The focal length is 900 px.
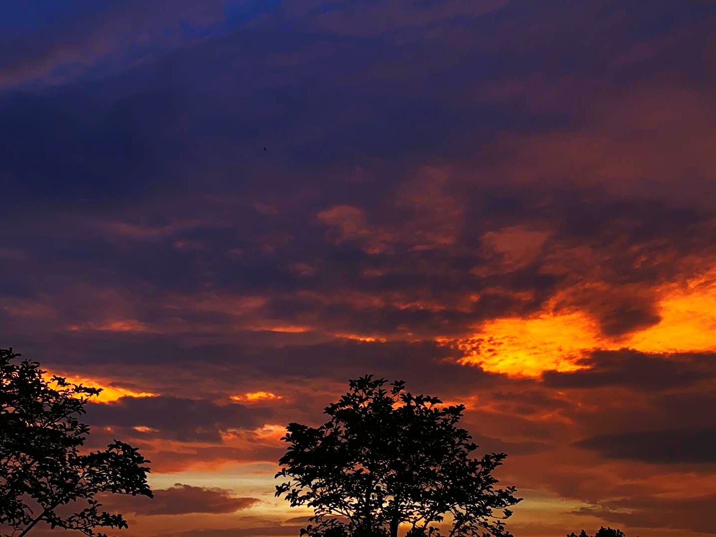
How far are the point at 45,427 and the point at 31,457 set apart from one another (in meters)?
1.41

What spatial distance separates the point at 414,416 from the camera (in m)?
44.2

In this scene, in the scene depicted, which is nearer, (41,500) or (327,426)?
(41,500)

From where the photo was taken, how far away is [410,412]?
44216mm

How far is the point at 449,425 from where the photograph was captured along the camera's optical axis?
4424 centimetres

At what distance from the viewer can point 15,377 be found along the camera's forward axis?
38.5m

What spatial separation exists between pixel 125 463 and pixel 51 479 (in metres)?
3.19

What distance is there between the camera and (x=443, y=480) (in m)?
43.4

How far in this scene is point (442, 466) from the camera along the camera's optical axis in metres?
43.7

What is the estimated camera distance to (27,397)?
38.4 metres

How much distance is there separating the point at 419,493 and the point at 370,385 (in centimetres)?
582

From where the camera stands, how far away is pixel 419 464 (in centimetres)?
4331

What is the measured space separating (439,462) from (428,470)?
0.82 metres

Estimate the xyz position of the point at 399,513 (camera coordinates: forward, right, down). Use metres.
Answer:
(42.68, 1.96, 11.56)

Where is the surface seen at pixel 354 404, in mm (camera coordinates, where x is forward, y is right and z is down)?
(44844, -183, 6773)

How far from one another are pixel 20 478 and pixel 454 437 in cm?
1994

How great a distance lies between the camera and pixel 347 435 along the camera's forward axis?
144 feet

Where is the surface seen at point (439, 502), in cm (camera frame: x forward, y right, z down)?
(4301, 387, 1112)

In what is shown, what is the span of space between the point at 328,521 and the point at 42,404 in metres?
14.5
